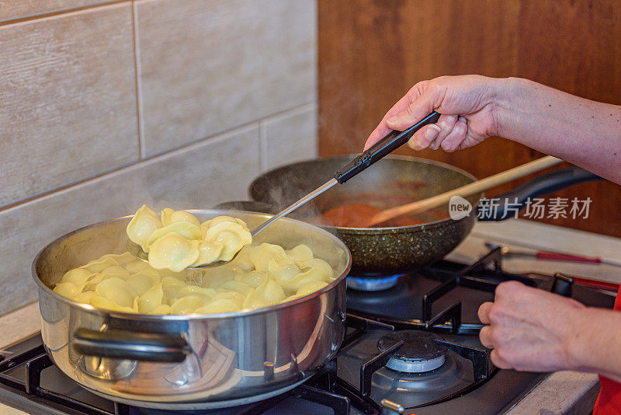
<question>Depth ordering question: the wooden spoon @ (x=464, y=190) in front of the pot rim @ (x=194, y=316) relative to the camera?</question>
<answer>nope</answer>
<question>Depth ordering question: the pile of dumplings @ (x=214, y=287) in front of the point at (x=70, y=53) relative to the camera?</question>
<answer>yep</answer>
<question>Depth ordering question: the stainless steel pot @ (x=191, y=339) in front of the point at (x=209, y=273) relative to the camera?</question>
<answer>yep</answer>
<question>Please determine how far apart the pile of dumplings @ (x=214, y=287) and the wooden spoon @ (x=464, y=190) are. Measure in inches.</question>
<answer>13.9in</answer>
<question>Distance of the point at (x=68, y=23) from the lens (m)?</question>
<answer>1.135m</answer>
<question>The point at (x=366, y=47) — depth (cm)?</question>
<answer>146.6cm</answer>
